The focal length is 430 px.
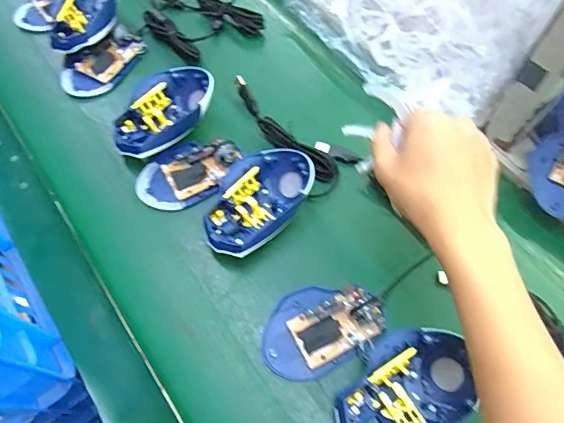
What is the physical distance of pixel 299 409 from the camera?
35.5 centimetres

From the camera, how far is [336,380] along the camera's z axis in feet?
1.208

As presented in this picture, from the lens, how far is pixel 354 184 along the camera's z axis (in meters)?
0.463

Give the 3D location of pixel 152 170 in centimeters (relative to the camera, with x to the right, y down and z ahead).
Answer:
(-13.6, -4.3, 45.4)

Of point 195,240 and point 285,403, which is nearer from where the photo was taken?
point 285,403

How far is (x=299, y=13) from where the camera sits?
542mm

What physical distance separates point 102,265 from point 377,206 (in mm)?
282

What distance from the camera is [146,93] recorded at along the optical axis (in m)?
0.464

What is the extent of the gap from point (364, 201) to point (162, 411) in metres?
0.275

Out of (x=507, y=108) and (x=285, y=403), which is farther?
(x=507, y=108)

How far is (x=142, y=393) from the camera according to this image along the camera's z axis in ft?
1.154

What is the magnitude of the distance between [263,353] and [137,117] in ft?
0.923

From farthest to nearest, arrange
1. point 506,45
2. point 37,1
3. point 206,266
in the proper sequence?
point 37,1 → point 506,45 → point 206,266

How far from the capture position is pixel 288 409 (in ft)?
1.163

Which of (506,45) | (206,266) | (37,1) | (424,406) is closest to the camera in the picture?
(424,406)

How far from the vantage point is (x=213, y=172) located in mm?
445

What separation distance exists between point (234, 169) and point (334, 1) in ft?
0.854

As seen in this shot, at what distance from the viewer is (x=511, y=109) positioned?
0.431m

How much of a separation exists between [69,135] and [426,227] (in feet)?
1.290

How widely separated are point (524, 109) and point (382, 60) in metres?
0.185

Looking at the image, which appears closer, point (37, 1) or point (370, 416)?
point (370, 416)

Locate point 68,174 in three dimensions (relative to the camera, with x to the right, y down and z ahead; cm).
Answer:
(-22.6, -3.9, 45.9)

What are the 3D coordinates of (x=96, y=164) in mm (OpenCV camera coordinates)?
(-198, -50, 463)
